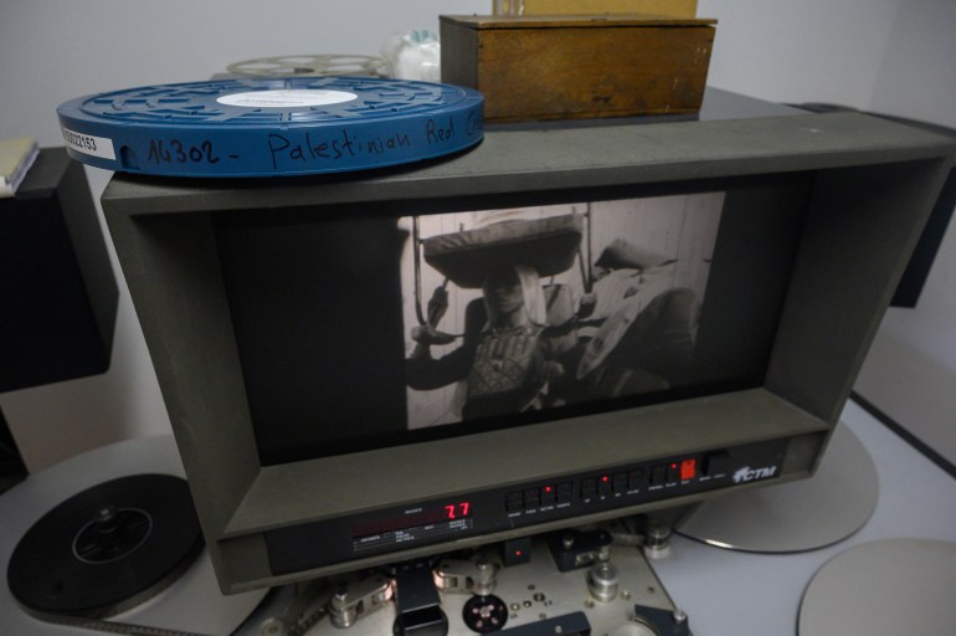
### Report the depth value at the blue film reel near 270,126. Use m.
roughly 0.448 m

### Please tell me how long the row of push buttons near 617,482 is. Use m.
roughly 0.184 m

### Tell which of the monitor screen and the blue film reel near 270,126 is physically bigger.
the monitor screen

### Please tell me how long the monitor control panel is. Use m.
roughly 0.421 m

